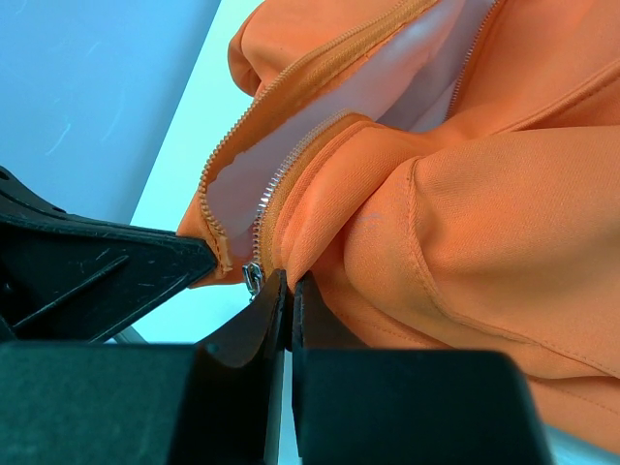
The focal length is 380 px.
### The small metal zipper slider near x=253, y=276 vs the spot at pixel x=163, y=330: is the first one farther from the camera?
no

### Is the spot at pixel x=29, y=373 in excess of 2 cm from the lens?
yes

